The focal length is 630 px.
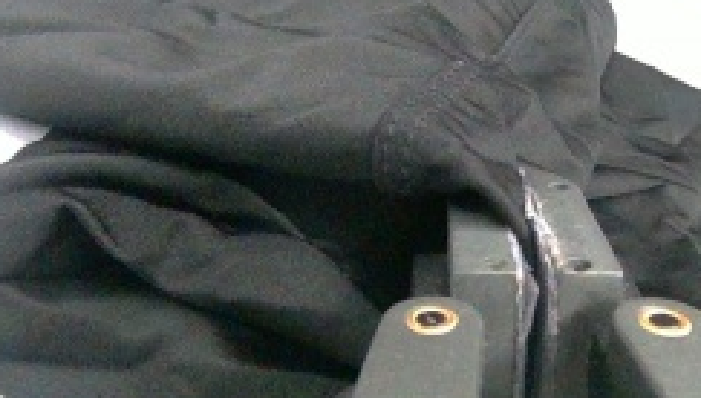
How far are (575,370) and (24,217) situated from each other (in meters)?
0.084

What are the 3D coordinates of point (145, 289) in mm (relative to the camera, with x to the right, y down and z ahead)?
(-32, 14, 106)

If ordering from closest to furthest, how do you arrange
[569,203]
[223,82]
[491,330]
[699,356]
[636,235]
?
[699,356]
[491,330]
[569,203]
[223,82]
[636,235]

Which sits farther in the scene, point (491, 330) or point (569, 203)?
point (569, 203)

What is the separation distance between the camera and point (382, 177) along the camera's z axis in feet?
0.354

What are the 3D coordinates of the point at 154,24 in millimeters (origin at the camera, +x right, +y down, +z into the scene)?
(-52, -48, 179)

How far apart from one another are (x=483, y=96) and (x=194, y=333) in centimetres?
8.1

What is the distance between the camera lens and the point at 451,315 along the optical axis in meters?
0.073

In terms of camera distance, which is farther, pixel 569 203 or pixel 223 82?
pixel 223 82

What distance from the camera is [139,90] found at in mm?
134

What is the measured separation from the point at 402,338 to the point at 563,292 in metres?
0.024

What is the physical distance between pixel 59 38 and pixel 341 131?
3.20 inches

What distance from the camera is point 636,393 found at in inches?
2.46

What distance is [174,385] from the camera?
9.4cm

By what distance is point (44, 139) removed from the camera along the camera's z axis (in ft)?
0.446

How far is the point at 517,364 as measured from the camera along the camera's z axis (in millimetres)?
83

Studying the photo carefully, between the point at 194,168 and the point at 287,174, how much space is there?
0.058 feet

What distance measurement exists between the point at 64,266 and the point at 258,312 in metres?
0.031

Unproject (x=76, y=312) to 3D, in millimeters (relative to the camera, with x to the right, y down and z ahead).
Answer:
(-39, 17, 99)

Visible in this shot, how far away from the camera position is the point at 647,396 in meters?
0.060

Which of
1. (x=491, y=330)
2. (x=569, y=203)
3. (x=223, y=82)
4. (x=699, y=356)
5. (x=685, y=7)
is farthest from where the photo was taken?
(x=685, y=7)

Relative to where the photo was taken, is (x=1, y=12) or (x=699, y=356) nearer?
(x=699, y=356)

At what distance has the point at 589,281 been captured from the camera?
78mm
